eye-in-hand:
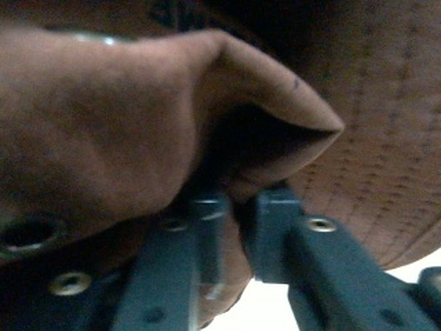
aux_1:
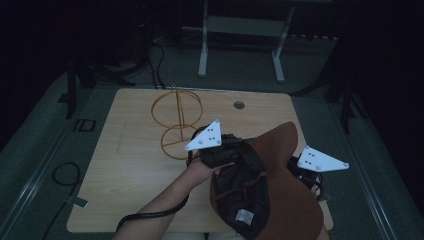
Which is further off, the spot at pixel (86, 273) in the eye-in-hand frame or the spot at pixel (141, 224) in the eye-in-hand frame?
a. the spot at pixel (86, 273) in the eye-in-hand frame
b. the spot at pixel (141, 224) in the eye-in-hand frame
b
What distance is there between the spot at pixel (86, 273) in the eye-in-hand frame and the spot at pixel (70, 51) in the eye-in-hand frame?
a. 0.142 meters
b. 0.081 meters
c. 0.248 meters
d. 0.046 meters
d
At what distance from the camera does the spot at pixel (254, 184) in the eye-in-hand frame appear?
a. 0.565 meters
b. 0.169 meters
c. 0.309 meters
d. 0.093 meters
d
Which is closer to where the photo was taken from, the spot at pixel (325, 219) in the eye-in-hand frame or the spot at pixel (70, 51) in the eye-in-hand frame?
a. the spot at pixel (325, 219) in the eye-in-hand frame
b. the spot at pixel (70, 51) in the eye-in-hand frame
b
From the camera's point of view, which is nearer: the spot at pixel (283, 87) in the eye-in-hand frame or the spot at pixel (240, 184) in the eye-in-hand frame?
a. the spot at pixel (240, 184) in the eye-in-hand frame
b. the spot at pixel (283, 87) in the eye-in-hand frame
b
